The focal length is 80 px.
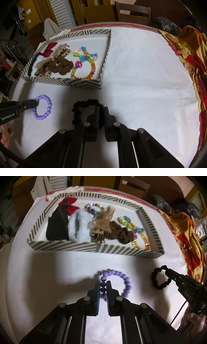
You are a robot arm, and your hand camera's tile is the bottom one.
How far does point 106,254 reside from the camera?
6.50 inches

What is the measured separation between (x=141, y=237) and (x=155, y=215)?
31.8 cm

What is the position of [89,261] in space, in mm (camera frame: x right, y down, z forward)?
(-28, -3, 152)

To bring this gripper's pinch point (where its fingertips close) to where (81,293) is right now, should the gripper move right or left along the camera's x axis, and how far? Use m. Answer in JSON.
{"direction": "left", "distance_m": 0.039}

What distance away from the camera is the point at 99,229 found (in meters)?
0.127

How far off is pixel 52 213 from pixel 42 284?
0.209 metres

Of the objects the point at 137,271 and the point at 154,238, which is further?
the point at 154,238

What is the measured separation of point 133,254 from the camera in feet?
0.550

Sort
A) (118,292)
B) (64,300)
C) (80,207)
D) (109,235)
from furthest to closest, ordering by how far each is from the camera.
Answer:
(80,207), (109,235), (64,300), (118,292)

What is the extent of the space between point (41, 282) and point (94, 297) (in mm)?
114

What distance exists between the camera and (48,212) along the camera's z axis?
15.2cm

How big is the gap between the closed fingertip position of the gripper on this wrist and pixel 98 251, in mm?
62

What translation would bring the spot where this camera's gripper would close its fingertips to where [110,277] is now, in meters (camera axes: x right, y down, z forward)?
(0.013, -0.007, 0.019)

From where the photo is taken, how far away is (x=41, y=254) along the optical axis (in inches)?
5.19

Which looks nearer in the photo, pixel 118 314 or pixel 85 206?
pixel 118 314

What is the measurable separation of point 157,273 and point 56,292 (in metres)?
0.227

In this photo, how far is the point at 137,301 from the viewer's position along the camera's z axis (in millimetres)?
147

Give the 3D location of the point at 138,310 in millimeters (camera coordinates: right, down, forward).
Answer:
(34, 48, 63)

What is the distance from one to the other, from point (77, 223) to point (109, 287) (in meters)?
0.127

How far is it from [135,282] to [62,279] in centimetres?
14.8

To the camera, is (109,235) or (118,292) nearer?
(118,292)

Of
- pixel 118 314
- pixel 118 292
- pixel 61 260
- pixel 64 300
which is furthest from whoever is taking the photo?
pixel 61 260

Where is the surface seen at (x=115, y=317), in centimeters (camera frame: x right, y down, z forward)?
(2.3, 10.6, 12.6)

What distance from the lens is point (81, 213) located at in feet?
0.416

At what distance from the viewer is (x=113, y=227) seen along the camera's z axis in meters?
0.180

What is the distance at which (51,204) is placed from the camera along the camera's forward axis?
0.147m

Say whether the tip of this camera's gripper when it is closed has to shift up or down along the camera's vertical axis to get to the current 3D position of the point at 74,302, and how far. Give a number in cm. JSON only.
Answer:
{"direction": "down", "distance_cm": 3.4}
